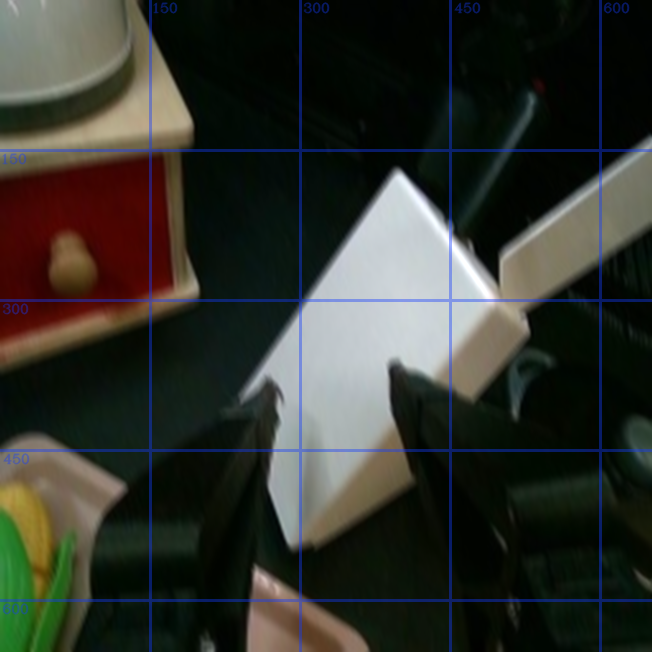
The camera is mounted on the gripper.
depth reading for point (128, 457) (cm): 23.3
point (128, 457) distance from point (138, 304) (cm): 8.2
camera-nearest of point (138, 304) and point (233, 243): point (138, 304)
